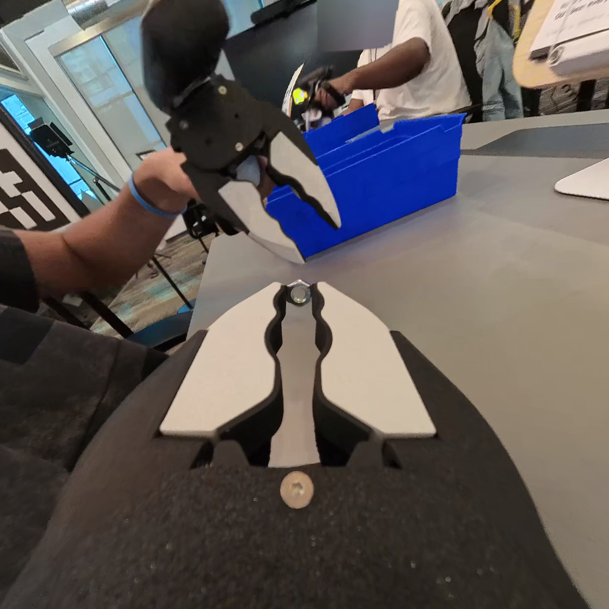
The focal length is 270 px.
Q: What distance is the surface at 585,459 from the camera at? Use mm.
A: I'd say 128 millimeters.
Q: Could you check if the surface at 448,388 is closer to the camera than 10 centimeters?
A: yes
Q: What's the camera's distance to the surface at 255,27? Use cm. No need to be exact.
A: Somewhere near 292 centimeters.
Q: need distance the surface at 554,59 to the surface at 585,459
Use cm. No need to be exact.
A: About 32 centimeters.
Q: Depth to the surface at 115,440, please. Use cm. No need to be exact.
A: Around 6 centimeters.
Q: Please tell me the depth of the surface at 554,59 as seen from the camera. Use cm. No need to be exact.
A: Estimated at 24 centimeters.
